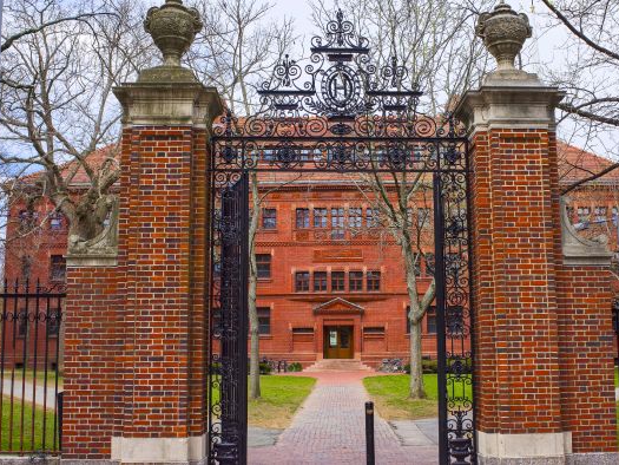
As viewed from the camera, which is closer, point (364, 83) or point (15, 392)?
point (364, 83)

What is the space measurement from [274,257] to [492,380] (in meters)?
37.2

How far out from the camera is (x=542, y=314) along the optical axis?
7.85 m

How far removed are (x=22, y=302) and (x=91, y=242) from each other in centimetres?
2001

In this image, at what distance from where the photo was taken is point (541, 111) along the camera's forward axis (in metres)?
8.25

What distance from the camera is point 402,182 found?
21113 millimetres

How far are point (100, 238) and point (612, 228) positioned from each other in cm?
3118

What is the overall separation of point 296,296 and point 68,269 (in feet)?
119

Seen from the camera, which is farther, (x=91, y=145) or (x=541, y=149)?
(x=91, y=145)

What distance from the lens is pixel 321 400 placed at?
24236mm

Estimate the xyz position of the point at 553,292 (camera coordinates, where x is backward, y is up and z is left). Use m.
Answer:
(-7.93, -0.66, -2.69)

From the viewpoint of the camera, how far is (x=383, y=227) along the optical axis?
23.8m

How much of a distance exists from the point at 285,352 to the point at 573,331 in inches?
1450

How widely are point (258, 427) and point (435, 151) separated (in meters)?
9.82

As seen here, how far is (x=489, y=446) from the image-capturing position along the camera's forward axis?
7.91 m

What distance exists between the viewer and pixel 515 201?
8083 mm

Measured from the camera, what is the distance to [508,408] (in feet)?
25.4

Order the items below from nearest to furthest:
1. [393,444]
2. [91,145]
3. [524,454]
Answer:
[524,454]
[393,444]
[91,145]

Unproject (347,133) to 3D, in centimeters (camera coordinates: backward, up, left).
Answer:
(-870, 117, -45)

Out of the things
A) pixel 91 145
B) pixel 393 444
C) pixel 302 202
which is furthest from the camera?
pixel 302 202

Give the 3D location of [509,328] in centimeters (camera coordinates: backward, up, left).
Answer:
(-784, -105, -218)

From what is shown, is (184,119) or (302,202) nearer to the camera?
(184,119)

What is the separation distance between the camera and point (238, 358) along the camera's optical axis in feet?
27.6
